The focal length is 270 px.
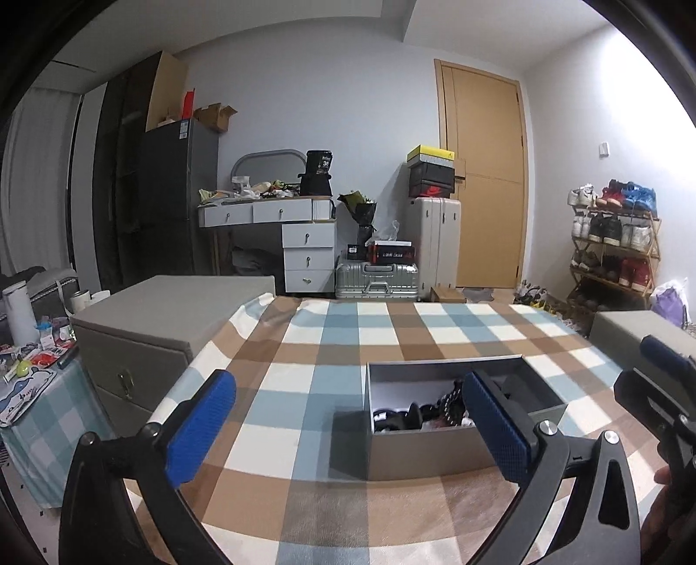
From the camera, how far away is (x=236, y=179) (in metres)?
1.632

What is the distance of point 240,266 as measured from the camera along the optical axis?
6.051 ft

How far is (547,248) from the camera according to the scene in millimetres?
1837

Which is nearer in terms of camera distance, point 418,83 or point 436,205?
point 436,205

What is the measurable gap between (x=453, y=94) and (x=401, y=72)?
1.594ft

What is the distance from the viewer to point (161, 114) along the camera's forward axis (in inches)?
56.52

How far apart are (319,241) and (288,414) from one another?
1504 millimetres

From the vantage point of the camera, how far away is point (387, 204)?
203.7 cm

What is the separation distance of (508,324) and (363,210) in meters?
1.518

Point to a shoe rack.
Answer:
[614,243]

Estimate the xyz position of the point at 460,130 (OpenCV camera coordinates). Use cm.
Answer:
(95.1, -142.7, 181.8)

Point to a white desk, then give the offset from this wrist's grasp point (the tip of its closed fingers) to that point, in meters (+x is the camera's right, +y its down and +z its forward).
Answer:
(282, 217), offset (-0.414, -0.542, 1.477)

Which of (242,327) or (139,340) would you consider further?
(242,327)

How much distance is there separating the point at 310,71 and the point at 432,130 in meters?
1.151

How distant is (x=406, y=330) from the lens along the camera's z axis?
46.9 cm

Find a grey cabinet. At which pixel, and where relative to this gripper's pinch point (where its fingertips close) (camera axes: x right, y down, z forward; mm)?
(164, 313), offset (-335, -6, 275)

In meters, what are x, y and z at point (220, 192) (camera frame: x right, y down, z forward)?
(-0.940, -0.769, 1.705)

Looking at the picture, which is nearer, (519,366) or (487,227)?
(519,366)

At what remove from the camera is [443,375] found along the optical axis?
0.260 m

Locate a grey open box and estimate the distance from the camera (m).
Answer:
[426,447], 0.170 m

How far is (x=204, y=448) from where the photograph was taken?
0.071 meters

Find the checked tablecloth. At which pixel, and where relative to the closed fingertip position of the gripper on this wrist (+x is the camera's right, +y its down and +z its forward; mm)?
(348,340), offset (0, 36, 308)
